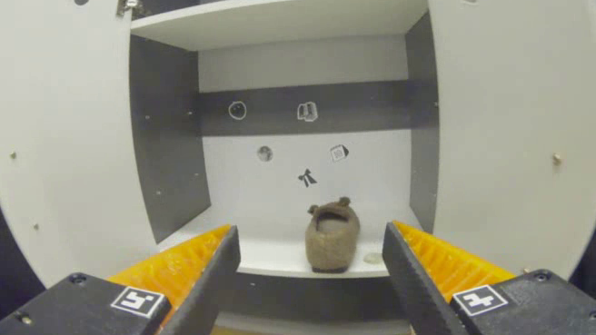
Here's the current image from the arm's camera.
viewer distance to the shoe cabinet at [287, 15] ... 39.7 cm
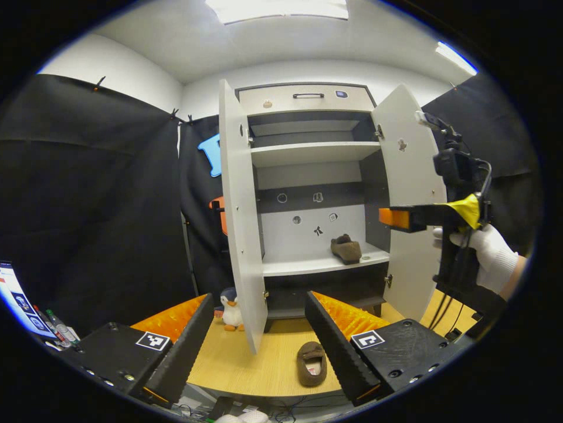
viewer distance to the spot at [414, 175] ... 40.1 cm
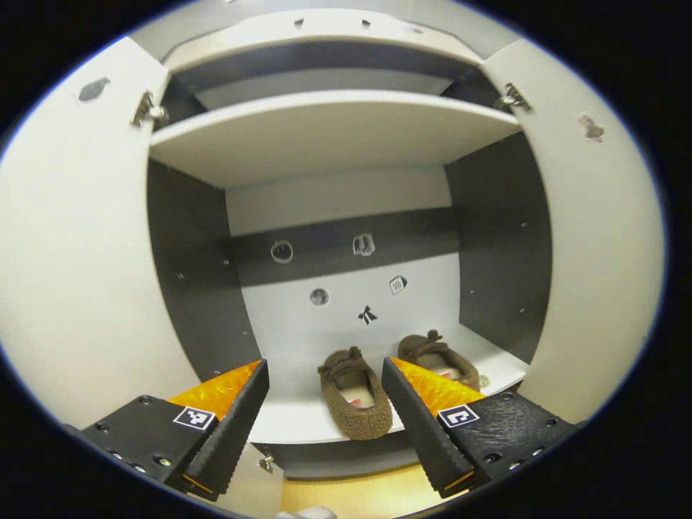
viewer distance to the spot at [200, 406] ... 7.0 cm
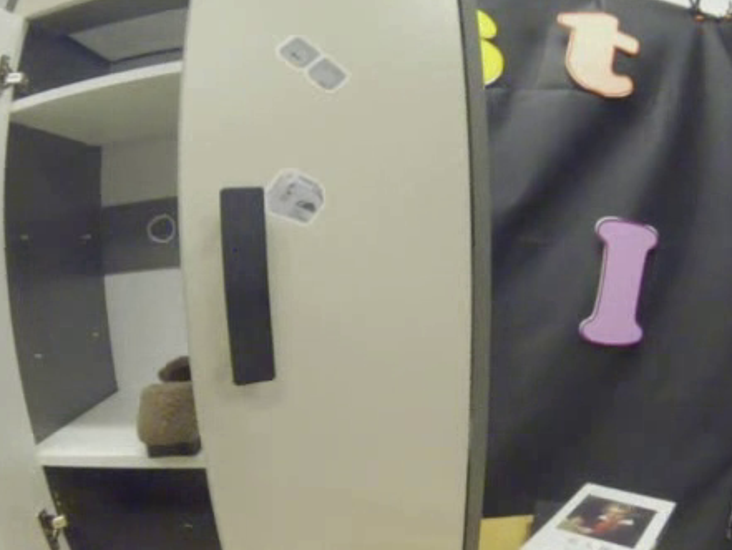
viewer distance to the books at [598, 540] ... 58.0 cm
